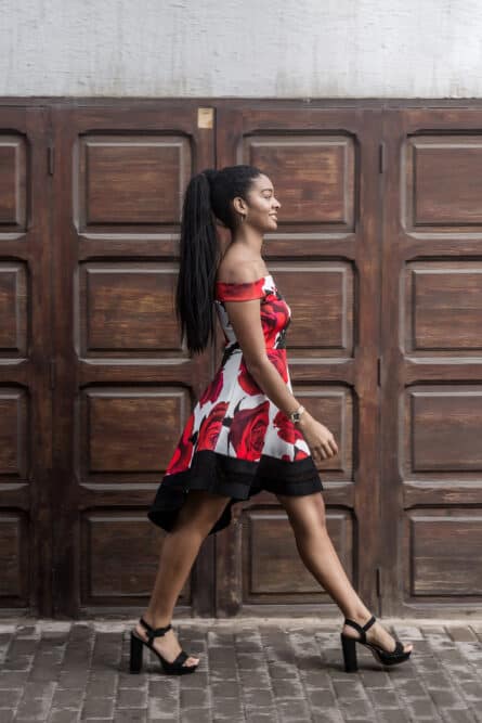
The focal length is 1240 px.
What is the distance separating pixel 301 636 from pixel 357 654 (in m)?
0.35

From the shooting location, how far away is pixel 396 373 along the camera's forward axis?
5.81m

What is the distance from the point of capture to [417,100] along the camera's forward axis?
575cm

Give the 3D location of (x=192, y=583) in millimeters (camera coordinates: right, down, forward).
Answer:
(-230, 1047, 5867)

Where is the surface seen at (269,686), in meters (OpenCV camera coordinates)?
(0.11, 1.28, 4.91)

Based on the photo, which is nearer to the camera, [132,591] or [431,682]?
[431,682]

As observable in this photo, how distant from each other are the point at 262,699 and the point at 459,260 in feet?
7.41

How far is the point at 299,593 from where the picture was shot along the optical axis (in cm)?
587

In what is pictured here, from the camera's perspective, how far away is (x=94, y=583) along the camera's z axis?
230 inches

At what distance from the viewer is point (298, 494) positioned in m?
4.97

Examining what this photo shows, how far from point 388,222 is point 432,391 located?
2.69 feet

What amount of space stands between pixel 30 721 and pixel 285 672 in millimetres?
1094

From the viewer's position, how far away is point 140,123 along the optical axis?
5668 millimetres

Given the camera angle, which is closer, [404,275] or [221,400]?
[221,400]

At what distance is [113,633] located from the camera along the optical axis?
5.69 metres

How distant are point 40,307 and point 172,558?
1.44m

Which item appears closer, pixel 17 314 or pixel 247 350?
pixel 247 350

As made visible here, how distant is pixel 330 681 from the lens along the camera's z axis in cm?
497

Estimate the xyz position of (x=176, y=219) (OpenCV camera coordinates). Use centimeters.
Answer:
(-30, -65, 573)

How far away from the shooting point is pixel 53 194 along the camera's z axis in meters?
5.70

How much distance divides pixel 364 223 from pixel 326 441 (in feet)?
4.73
